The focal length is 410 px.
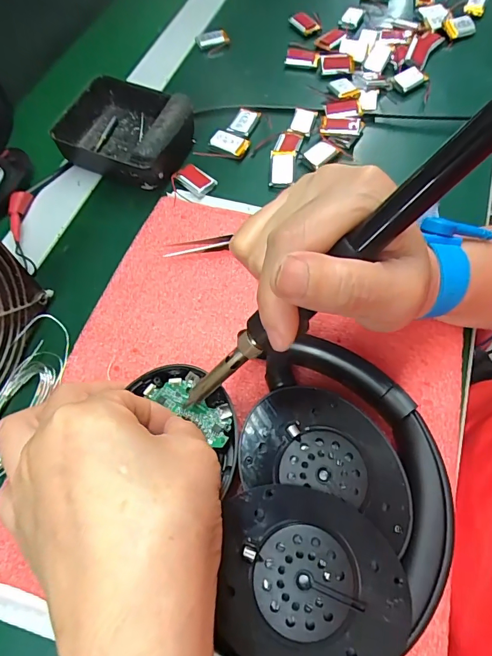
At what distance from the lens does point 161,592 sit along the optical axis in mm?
115

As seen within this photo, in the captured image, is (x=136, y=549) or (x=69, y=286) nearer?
(x=136, y=549)

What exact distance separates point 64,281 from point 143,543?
0.215m

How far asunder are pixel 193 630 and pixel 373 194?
0.154 metres

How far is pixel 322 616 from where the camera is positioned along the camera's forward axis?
16.5 cm

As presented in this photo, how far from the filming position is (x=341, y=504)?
0.186 m

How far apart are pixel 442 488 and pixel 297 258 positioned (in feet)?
0.445

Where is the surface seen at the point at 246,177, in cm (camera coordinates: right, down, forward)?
(0.0, -12.3, 33.5)

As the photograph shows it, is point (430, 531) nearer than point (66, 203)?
Yes

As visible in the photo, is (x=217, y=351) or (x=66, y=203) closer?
(x=217, y=351)

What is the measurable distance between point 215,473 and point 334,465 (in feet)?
0.219

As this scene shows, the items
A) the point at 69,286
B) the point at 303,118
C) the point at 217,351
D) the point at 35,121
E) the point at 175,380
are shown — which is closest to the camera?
the point at 175,380

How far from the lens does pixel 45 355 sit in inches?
10.18

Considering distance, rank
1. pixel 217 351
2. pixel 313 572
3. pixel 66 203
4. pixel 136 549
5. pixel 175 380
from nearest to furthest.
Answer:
1. pixel 136 549
2. pixel 313 572
3. pixel 175 380
4. pixel 217 351
5. pixel 66 203

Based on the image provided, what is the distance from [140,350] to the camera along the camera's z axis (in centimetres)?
25.7

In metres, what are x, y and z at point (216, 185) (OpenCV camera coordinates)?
(-0.024, -0.114, 0.327)

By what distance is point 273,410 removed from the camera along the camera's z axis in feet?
0.688

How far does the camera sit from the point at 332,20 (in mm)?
812

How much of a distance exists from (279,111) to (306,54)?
0.266ft

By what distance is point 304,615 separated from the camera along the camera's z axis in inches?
6.48

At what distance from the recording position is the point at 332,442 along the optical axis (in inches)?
7.85

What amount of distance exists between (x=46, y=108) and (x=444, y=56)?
0.824 metres

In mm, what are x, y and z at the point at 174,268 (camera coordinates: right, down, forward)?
(-50, -41, 284)
